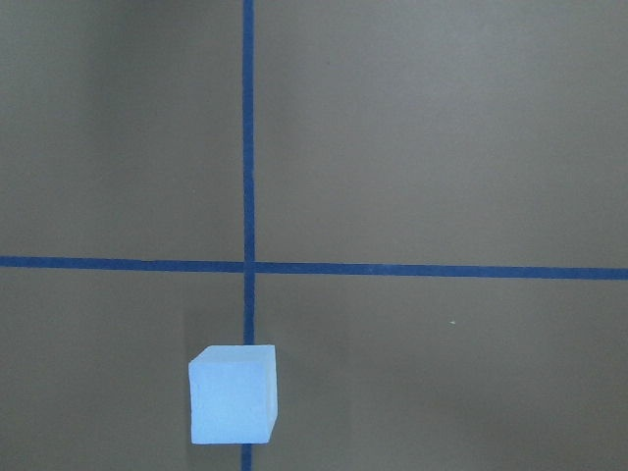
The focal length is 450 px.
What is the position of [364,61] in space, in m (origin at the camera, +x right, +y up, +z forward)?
(0.047, 0.162, 0.425)

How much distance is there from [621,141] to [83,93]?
50.8 centimetres

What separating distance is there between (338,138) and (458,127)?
11.2 centimetres

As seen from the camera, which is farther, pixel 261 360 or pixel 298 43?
pixel 298 43

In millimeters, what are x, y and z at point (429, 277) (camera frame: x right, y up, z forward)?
(106, -40, 418)

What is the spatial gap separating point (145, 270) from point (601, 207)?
1.403 ft

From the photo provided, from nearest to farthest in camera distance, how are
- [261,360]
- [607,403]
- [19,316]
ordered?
[261,360] < [607,403] < [19,316]

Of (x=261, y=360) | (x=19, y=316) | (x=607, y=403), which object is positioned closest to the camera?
(x=261, y=360)

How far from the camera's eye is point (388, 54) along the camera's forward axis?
42.4 centimetres

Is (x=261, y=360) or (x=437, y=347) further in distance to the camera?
(x=437, y=347)

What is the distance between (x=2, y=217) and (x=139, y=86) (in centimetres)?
18.5

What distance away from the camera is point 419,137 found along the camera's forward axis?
1.382 feet

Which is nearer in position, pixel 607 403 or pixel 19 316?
pixel 607 403

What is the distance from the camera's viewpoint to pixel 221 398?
34.6 cm

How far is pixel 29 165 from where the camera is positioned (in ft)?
1.438

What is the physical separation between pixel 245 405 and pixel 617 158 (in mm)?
393

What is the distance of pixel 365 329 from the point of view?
42.0 centimetres

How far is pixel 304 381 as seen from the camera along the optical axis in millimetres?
421

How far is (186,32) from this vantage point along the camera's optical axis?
43.2 cm

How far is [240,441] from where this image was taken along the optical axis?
1.125 ft

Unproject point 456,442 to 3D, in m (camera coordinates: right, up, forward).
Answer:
(0.130, -0.190, 0.413)

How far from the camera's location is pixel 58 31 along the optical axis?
0.439 meters
